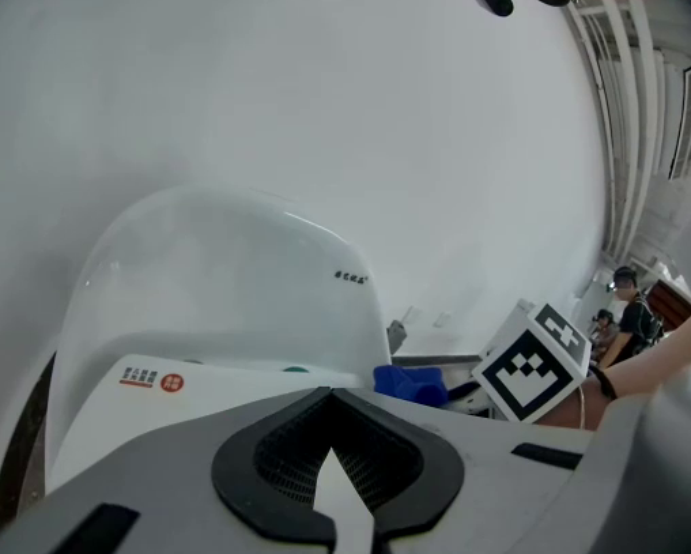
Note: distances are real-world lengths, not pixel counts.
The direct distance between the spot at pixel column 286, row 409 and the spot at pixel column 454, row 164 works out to eighty centimetres.
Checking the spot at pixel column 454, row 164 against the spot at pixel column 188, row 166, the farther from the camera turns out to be the spot at pixel column 454, row 164.
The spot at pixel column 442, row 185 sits sixty-four centimetres from the camera.
